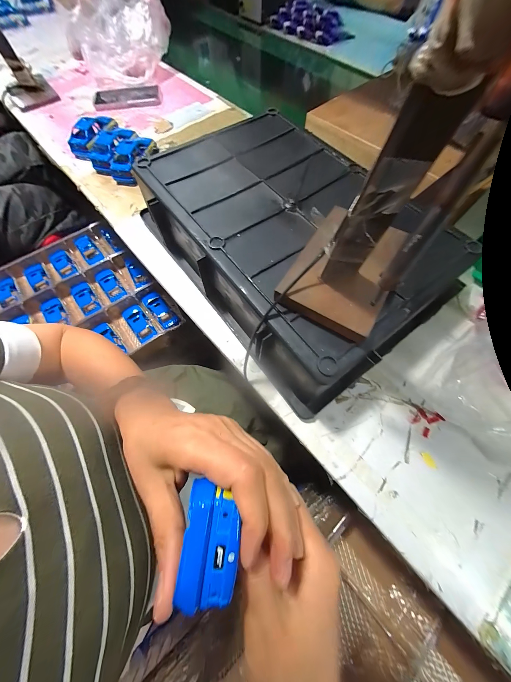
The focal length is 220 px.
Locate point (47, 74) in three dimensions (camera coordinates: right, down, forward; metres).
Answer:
(-0.617, -0.791, 0.660)

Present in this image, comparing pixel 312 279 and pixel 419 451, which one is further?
pixel 419 451

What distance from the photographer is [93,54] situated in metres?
0.601

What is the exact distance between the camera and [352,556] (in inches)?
13.84

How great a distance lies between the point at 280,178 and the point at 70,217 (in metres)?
0.971

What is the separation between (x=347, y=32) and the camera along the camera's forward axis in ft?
2.447

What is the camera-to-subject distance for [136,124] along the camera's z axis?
542mm

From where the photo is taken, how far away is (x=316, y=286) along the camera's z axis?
0.229 metres

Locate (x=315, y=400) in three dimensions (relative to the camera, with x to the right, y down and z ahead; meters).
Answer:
(0.075, 0.074, 0.277)

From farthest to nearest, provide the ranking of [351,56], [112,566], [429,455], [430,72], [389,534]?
1. [351,56]
2. [429,455]
3. [389,534]
4. [112,566]
5. [430,72]

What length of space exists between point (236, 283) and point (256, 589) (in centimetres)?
23.8

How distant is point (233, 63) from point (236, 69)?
0.090ft

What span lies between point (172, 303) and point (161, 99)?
0.556 m

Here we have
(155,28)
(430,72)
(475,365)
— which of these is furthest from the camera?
(155,28)

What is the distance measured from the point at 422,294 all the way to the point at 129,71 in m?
0.916

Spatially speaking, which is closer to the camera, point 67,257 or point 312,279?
point 312,279

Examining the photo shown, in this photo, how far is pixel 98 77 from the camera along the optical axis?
610 millimetres

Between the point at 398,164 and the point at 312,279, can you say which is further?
the point at 312,279

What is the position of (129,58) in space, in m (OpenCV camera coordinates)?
(-0.325, -0.730, 0.574)

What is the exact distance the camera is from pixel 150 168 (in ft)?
1.053

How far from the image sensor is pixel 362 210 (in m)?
0.161

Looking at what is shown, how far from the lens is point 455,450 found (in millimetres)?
264

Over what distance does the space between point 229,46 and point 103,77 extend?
0.673 m
